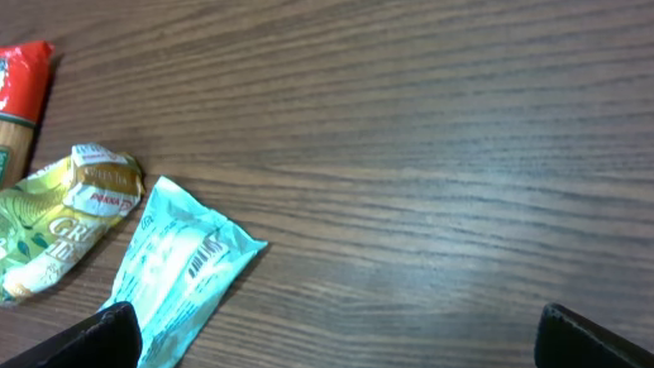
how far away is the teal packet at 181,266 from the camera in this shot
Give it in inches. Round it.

9

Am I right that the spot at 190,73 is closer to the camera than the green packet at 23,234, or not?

No.

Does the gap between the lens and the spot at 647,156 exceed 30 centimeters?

No.

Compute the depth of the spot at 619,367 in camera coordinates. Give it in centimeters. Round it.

7

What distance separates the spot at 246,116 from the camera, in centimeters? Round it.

27

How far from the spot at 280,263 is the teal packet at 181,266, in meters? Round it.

0.06

